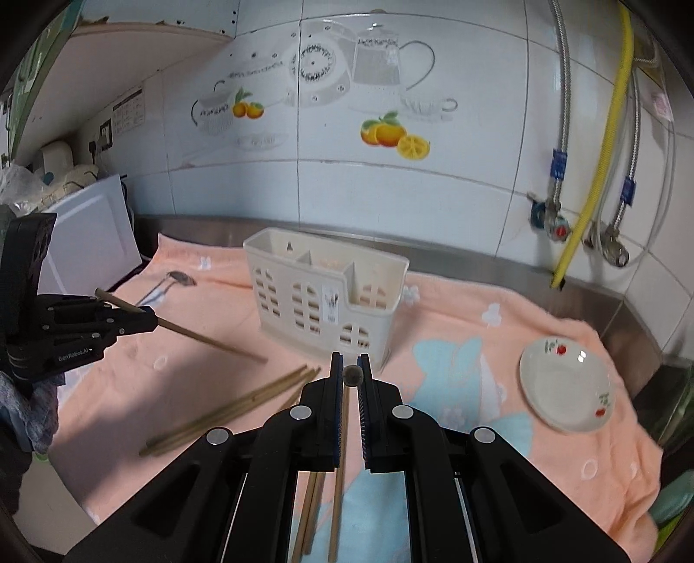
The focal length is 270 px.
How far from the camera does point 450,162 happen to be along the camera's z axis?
0.319 metres

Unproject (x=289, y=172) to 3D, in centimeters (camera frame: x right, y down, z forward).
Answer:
(-9.3, -19.8, 39.4)

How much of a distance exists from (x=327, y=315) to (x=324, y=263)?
0.076 m

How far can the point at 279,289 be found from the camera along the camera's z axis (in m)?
0.312

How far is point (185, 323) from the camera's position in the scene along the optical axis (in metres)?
0.385

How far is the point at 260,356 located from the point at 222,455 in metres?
0.311

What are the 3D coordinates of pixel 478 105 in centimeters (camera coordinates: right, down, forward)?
(17.6, -25.3, 25.8)

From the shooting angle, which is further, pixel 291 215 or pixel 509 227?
pixel 291 215

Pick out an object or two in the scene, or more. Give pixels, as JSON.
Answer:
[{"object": "yellow gas hose", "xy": [609, 143]}]

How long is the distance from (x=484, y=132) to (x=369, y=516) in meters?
0.470

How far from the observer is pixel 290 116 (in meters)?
0.337

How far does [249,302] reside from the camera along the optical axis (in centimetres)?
44.0

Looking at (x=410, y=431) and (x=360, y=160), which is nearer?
(x=410, y=431)

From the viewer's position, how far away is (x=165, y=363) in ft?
1.042

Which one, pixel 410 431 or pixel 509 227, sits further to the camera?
pixel 509 227

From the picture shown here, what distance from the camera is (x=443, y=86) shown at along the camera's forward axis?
0.257 meters

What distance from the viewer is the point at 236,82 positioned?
311mm

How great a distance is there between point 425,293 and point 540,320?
0.674 feet
